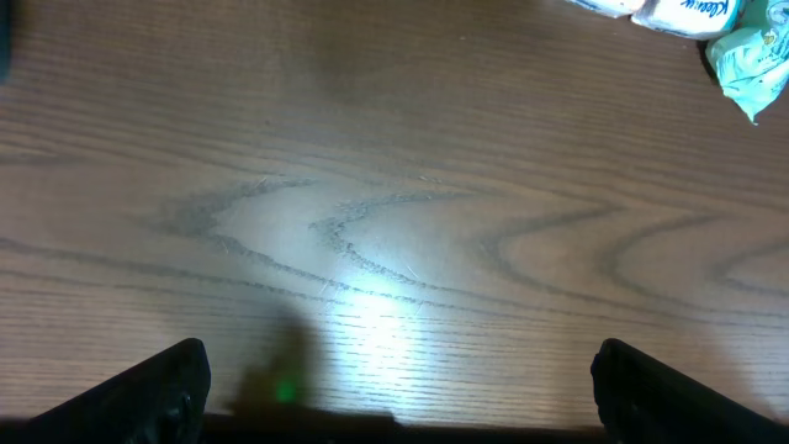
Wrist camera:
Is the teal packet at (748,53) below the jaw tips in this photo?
No.
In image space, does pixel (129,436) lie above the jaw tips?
No.
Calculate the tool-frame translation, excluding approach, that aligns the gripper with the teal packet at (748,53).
Right by 21.8 centimeters, then up by 5.8 centimeters.
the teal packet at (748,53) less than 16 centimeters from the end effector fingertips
No.
